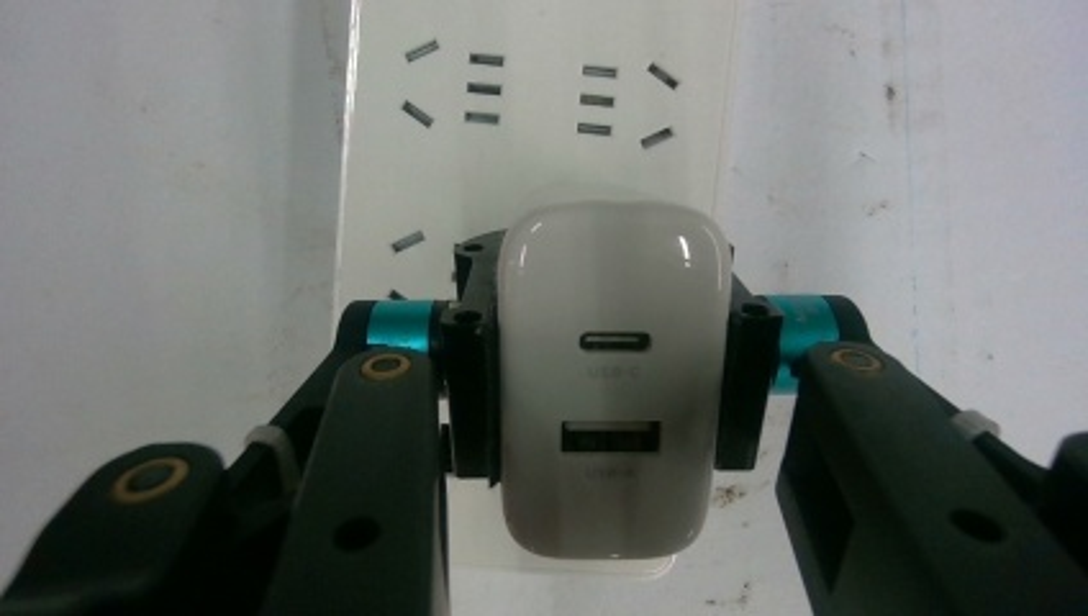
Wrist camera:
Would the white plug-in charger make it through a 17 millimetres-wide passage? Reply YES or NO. NO
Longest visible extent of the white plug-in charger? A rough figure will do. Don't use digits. fifty-seven millimetres
